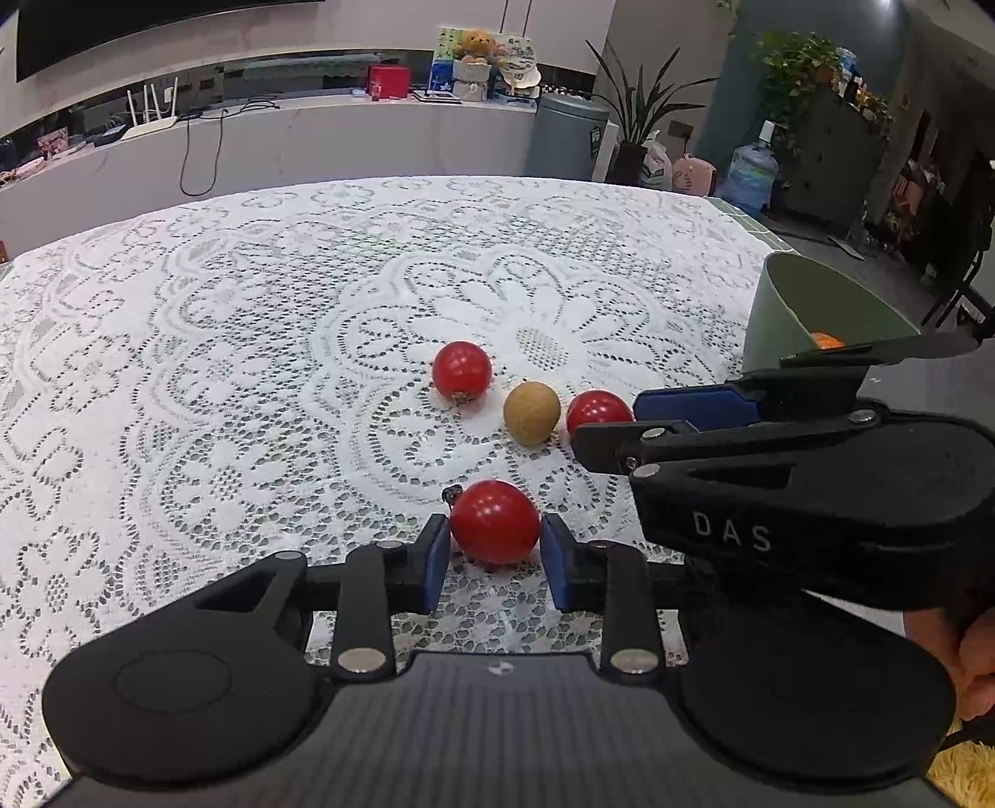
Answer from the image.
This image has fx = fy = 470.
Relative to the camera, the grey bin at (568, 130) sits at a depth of 135.3 centimetres.
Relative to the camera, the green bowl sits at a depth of 27.8 centimetres.
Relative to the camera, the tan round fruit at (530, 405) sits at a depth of 20.2 centimetres.
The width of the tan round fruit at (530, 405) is 2.7 centimetres.
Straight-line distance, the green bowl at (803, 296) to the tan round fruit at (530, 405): 23.6 centimetres.
